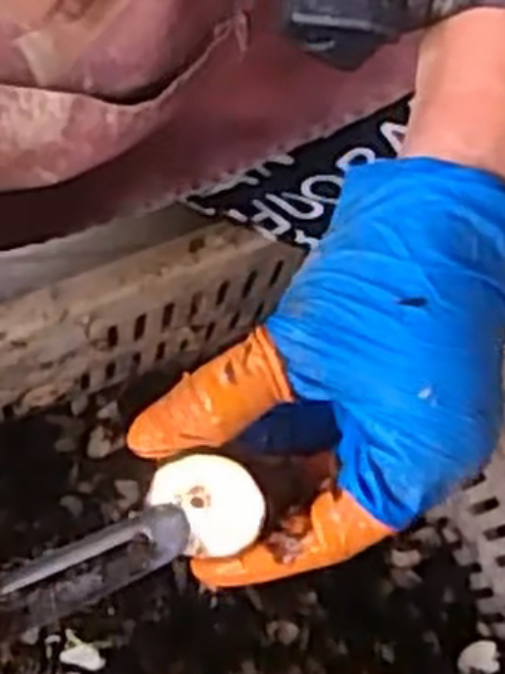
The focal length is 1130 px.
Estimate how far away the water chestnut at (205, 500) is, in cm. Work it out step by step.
Endpoints: (144, 505), (266, 505)
Real size ≈ 3.5 cm
Size in the image = 266 − 144 = 122 px
Distance from the camera = focal length × real size / size in the image = 1130 × 3.5 / 122 = 32.4 cm
